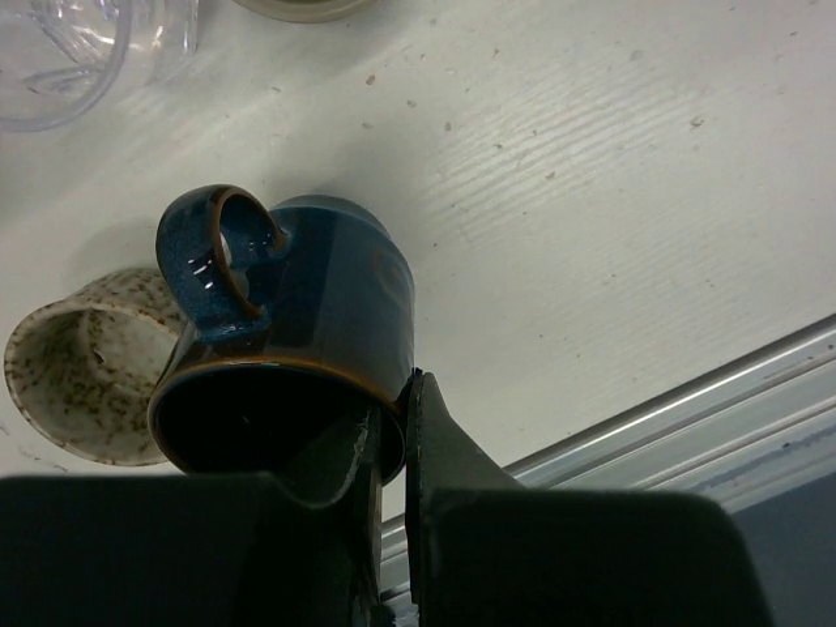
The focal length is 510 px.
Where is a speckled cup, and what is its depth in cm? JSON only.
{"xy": [85, 355], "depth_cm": 20.9}
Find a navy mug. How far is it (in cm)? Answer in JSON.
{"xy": [294, 294], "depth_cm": 12.1}
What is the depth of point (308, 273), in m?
0.128
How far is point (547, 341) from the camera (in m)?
0.229
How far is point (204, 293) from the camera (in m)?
0.104
